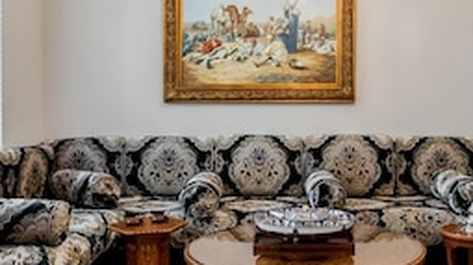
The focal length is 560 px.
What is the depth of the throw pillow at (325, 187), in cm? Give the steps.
Endpoints: (304, 191), (345, 191)
Actual span ≈ 30.5 cm
Apparent span = 345 − 304 = 41 px
Depth = focal length × actual span ÷ apparent span = 560 × 30.5 ÷ 41 = 416.6 cm
